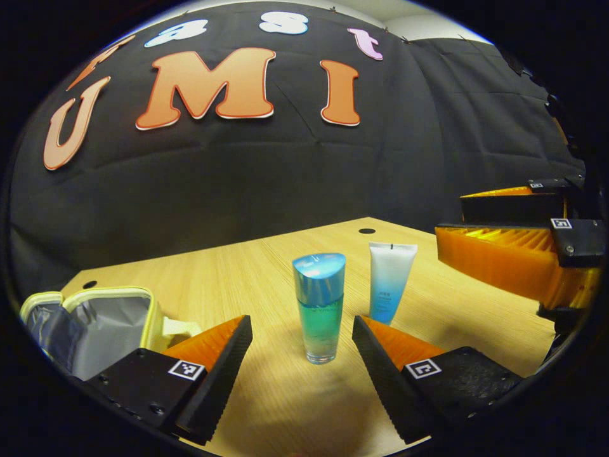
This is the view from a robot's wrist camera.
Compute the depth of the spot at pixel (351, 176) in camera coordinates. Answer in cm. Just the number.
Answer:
73.6
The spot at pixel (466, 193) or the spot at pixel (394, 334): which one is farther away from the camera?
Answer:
spot at pixel (466, 193)
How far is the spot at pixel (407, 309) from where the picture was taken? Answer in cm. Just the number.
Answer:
25.9
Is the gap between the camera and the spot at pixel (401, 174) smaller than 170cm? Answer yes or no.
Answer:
yes
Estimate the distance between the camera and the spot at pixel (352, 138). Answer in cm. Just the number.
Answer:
66.1
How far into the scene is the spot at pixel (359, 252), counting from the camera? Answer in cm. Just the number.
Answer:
48.8
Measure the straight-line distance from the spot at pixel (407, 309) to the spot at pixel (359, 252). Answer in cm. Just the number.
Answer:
24.1
